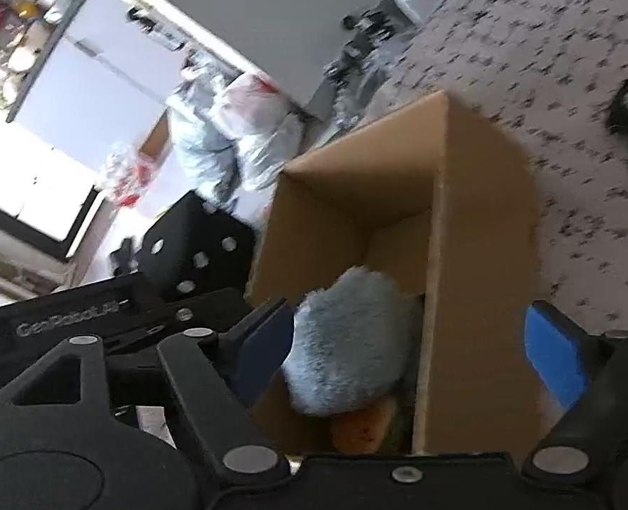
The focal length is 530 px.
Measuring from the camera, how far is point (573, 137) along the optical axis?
0.298 m

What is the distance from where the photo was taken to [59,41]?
206.4cm

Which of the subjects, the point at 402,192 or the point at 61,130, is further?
the point at 61,130

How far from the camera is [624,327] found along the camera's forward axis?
23.2 cm

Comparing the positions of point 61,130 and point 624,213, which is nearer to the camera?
point 624,213

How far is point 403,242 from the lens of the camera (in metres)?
0.375

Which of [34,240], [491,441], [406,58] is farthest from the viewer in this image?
[34,240]

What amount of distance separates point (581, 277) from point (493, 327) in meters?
0.072

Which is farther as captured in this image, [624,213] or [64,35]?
[64,35]

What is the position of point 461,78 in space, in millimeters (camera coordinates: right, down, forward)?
(116, -141, 393)

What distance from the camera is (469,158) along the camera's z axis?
0.255 meters

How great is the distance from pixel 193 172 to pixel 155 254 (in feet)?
1.328

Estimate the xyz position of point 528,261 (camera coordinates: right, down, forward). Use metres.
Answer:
(0.115, 0.005, 0.269)

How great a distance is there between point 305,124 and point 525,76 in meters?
1.184

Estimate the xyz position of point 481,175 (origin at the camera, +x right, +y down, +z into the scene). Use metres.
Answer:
(0.085, -0.040, 0.258)

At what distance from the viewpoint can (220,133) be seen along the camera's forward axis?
5.115 ft

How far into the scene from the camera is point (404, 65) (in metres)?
0.452

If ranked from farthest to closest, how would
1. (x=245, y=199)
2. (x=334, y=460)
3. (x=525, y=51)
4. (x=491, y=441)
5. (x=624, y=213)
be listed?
(x=245, y=199) > (x=525, y=51) > (x=624, y=213) > (x=491, y=441) > (x=334, y=460)

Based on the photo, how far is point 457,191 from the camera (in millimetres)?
241

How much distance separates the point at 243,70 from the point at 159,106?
43.64 inches

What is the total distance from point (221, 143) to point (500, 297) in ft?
4.707

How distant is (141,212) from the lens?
2282mm

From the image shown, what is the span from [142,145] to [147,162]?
0.522ft
